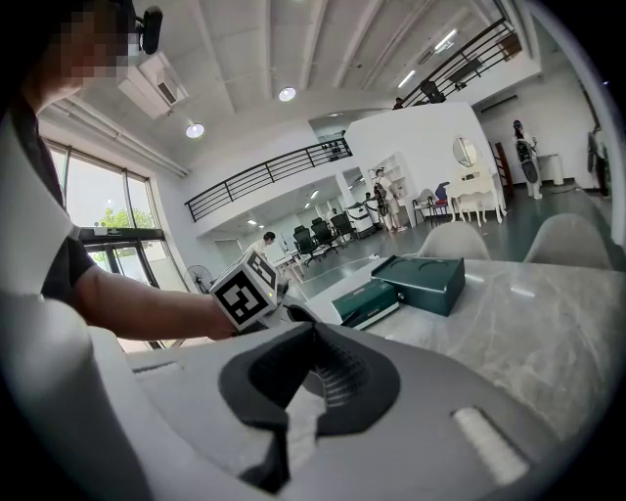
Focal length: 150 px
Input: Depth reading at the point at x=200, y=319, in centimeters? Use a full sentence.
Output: The scene depth at the point at x=200, y=319 is 17cm.
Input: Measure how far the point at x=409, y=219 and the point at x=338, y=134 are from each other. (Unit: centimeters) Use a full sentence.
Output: The point at x=338, y=134 lies at a distance from the point at x=409, y=219 of about 495cm.
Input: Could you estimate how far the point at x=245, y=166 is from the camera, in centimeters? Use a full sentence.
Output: The image puts the point at x=245, y=166 at a depth of 442cm.
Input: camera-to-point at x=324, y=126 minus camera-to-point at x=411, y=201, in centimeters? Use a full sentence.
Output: Taking the point at x=411, y=201 as the reference, the point at x=324, y=126 is farther away by 217cm.
